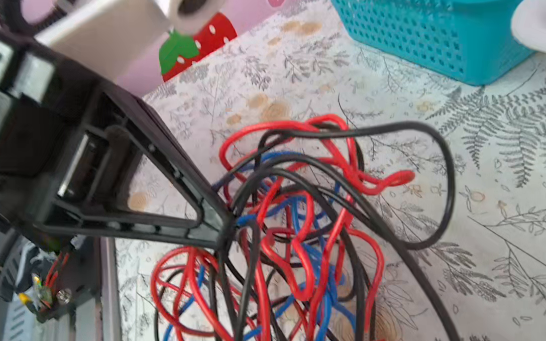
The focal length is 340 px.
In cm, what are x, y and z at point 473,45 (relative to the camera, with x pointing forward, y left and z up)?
(29.9, -16.1, 9.5)

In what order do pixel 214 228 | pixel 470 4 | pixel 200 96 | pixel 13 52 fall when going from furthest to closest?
1. pixel 200 96
2. pixel 470 4
3. pixel 214 228
4. pixel 13 52

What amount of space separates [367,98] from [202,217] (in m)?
0.285

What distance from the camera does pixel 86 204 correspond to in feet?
0.461

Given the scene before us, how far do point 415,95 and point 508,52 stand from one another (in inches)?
3.04

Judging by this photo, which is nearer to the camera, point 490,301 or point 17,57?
point 17,57

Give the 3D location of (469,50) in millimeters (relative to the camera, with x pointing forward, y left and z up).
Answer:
(305, -162, 94)

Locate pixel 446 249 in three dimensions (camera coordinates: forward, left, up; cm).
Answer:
(25.0, -11.8, -5.2)

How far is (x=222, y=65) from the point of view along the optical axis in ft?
1.819

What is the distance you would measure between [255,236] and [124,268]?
250 mm

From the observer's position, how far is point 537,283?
221mm

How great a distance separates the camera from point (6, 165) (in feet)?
0.394

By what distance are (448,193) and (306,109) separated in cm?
18.6

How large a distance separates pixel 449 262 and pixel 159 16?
232mm

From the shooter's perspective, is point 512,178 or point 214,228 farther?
point 512,178

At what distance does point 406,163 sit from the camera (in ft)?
1.011

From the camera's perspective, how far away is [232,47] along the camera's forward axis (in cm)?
58.2

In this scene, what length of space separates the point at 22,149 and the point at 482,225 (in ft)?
0.918

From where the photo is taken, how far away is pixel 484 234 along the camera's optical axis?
249 millimetres

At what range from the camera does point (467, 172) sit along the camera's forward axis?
0.285 meters

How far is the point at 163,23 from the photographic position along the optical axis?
164 millimetres

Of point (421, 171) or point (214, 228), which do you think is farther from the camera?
point (421, 171)

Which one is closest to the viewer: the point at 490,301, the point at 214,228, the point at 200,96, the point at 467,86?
the point at 214,228
